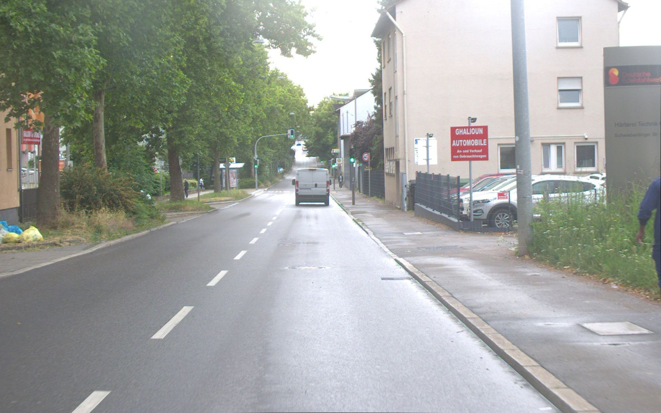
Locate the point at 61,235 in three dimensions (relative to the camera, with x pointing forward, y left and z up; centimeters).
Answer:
(2872, 651, -80)

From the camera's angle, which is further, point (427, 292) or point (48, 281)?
point (48, 281)

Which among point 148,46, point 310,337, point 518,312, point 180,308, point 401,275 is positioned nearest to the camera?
point 310,337

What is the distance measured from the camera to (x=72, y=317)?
13.8 metres

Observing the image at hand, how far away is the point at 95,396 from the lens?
28.4 feet

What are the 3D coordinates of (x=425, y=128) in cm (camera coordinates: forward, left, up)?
(5547, -457, 344)

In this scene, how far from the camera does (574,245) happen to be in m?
20.1

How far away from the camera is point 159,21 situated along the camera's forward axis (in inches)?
1243

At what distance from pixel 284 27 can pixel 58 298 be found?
149 ft

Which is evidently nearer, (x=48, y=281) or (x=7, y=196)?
(x=48, y=281)

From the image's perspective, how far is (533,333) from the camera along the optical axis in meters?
11.7

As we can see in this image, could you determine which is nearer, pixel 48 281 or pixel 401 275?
pixel 48 281

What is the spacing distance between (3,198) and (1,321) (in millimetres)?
31535

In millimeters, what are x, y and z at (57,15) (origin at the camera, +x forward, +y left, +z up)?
(25209, 5788, 3969)

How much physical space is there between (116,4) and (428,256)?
890cm

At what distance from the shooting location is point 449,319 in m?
13.4

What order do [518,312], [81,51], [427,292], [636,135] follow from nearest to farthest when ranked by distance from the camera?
[518,312] → [427,292] → [636,135] → [81,51]

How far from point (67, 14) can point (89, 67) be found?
1.21 metres

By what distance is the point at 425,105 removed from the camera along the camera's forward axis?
55.4 m

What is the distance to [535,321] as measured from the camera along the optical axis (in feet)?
41.0

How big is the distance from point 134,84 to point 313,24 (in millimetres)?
20934

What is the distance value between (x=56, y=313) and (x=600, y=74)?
147ft

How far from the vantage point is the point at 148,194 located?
35.3m
